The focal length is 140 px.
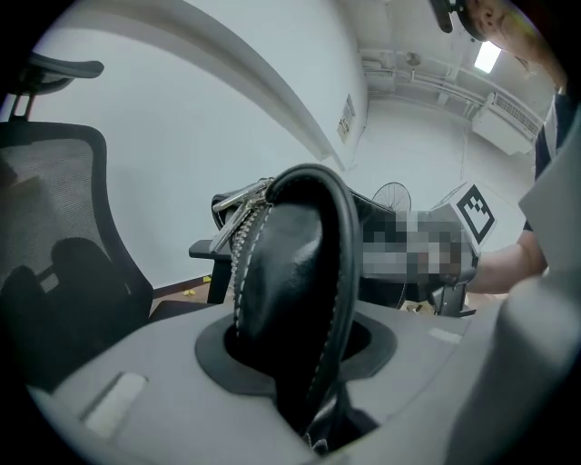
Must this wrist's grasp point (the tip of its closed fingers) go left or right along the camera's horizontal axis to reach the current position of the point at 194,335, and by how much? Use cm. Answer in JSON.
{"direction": "left", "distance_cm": 5.8}

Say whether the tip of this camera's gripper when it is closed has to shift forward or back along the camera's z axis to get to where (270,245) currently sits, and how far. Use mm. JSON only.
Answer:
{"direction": "back", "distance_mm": 36}

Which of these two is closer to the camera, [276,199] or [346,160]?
[276,199]

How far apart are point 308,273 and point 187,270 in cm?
97.9

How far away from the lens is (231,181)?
2.473ft

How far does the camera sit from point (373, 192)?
173.1 cm

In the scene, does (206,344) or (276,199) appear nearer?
(206,344)

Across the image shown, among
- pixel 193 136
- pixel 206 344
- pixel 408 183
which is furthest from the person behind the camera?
pixel 408 183

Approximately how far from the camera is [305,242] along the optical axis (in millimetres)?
71

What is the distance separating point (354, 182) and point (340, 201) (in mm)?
2163

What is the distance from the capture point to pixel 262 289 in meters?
0.069

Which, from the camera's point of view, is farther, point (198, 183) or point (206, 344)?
point (198, 183)

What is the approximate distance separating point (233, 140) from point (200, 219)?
1.581 feet

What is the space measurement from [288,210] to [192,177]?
0.733 m

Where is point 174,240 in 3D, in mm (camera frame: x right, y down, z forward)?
(-635, 45, 612)

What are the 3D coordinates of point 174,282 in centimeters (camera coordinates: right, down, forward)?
(-74.0, 32.4, 68.3)

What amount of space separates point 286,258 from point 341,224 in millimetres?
32

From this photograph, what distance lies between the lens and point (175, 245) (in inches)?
24.60

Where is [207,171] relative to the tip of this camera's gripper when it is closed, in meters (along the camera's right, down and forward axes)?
(-0.445, -0.370, 0.502)

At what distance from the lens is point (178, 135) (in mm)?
419

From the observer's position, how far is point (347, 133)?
4.624 ft

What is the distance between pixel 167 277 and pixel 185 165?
0.646m

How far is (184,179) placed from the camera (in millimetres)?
539

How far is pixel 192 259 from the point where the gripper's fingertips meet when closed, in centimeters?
90.5

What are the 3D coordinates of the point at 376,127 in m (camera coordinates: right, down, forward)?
(1.294, -1.596, 1.589)

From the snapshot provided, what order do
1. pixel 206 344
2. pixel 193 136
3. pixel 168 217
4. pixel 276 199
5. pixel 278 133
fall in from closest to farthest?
1. pixel 206 344
2. pixel 276 199
3. pixel 193 136
4. pixel 168 217
5. pixel 278 133

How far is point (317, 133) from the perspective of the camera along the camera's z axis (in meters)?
1.050
